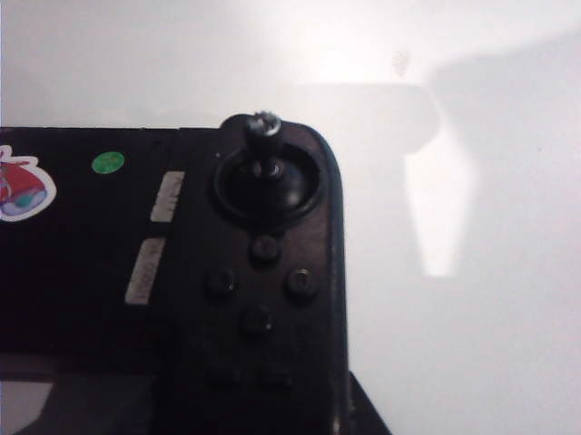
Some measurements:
1. Which is more close to camera, the twin stick near (265, 127) or the surface at (363, 143)?
twin stick near (265, 127)
2. What's the depth of the surface at (276, 353) in this frame, in cm? Digits only.
8.4
3. Roughly how much farther back than the surface at (556, 258) is the surface at (307, 111), in cm? Digits only.
3.6
